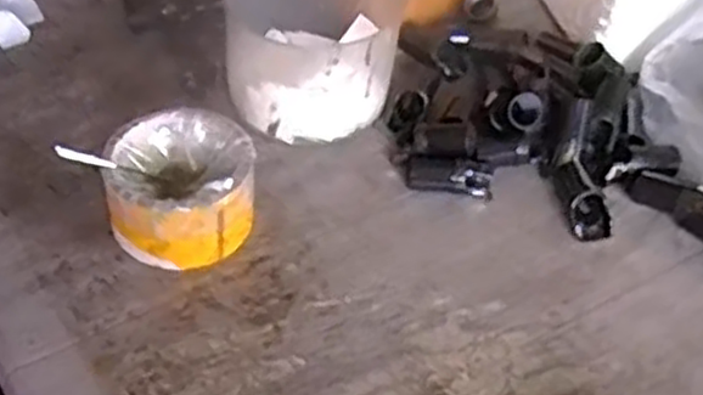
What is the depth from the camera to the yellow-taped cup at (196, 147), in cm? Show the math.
Opposite edges: (181, 107), (181, 272)
Actual size across the view ~ 9.7 cm
Size in pixels = 272 - 107 = 165 px
Focal length ~ 840 px
Distance = focal length * actual size / size in pixels = 840 * 9.7 / 165 = 49.4 cm
